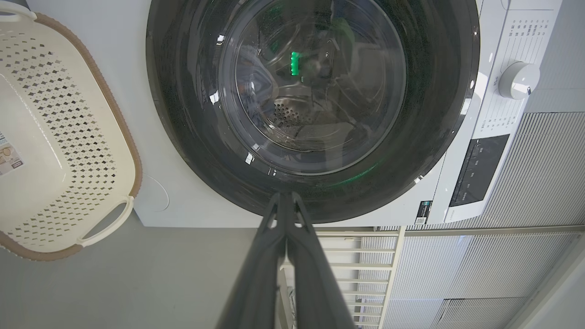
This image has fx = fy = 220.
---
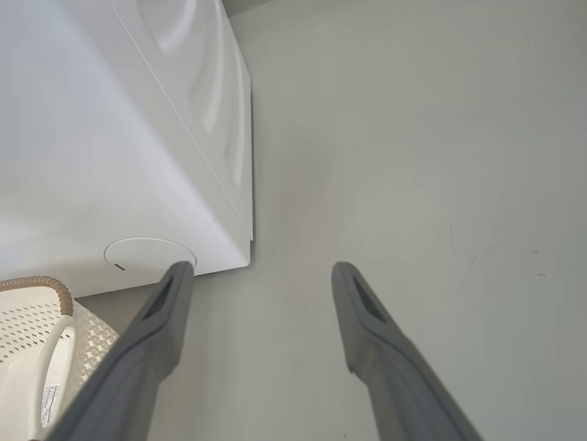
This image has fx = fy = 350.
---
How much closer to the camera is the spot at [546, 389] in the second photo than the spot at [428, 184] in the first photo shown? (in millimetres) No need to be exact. 89 mm
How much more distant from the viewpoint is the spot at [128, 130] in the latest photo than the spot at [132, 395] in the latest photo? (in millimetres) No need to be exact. 176 mm
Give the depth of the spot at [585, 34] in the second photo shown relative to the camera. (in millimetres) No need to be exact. 511 mm
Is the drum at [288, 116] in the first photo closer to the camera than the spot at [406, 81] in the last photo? yes
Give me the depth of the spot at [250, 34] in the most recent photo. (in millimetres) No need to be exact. 783 mm
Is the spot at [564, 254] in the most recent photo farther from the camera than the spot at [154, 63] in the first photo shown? yes
